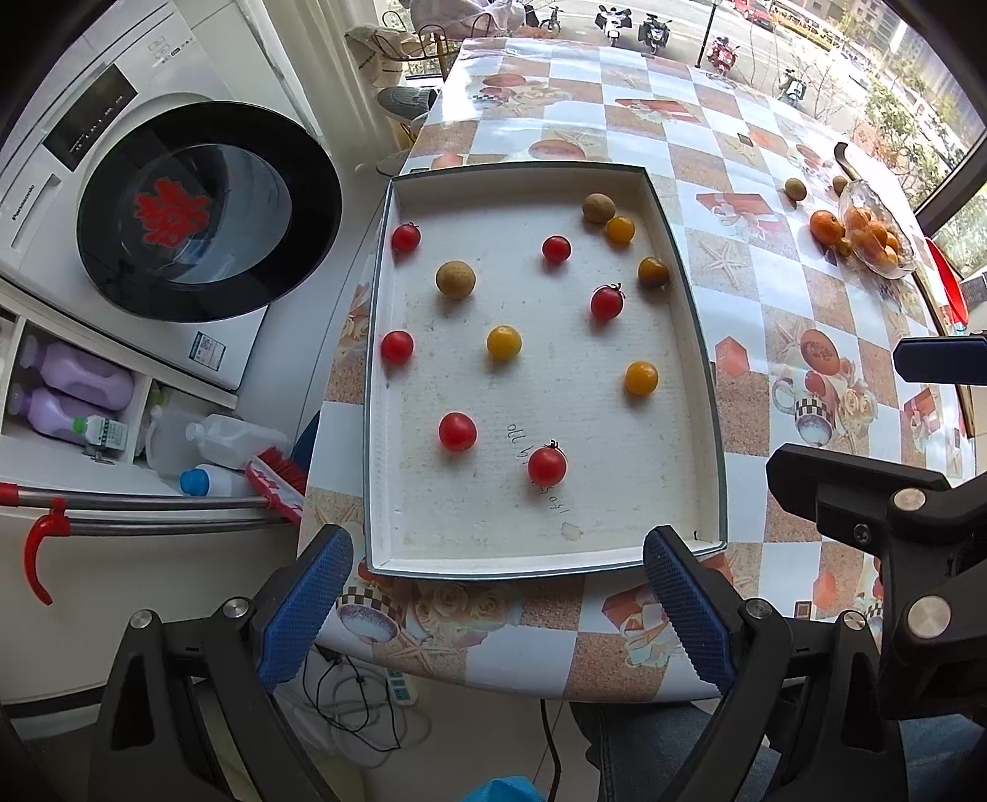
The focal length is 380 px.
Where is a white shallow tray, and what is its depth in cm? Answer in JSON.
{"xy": [646, 461], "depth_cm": 22.9}
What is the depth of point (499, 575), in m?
0.195
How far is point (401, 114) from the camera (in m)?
0.725
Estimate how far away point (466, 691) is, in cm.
70.4
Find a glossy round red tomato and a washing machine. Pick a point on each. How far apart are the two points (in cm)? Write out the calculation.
Glossy round red tomato: at (457, 432), depth ~ 22.1 cm
Washing machine: at (203, 226), depth ~ 39.7 cm
Offset across the image ~ 52.8 cm
Depth offset = 39.7 - 22.1 = 17.6 cm
Distance = sqrt(offset across the image**2 + depth offset**2) = sqrt(52.8**2 + 17.6**2) = 55.7 cm
